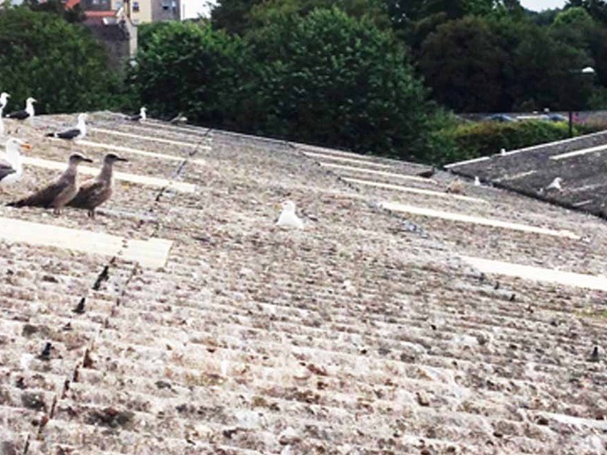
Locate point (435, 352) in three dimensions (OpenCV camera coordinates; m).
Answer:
(0.77, 0.73, 8.19)

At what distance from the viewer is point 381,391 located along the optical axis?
6.79 meters

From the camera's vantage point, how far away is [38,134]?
80.9 ft

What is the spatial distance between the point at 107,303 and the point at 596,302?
582 cm

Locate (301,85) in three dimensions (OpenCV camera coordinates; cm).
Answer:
(-8, -487, 4804)

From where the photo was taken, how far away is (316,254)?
1283 centimetres

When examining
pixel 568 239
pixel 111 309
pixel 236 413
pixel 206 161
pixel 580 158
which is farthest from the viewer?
pixel 580 158

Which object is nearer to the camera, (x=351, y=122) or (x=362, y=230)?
(x=362, y=230)

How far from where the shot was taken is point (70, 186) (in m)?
12.8

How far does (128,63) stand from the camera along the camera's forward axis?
6164 centimetres

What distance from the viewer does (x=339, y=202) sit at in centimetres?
2028

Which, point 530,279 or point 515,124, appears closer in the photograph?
point 530,279

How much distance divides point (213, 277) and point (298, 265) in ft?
5.73

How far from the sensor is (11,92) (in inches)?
2085

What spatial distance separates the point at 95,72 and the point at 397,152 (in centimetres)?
1656

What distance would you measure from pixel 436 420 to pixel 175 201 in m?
10.2

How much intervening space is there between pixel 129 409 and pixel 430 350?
2.95 meters

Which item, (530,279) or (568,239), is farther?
(568,239)

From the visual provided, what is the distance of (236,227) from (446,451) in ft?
29.0

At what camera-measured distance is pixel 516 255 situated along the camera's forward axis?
1644cm

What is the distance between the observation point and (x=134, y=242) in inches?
450

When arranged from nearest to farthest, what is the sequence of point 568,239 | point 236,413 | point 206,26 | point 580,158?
point 236,413
point 568,239
point 580,158
point 206,26

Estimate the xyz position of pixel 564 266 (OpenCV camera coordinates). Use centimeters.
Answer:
(292, 44, 1571)
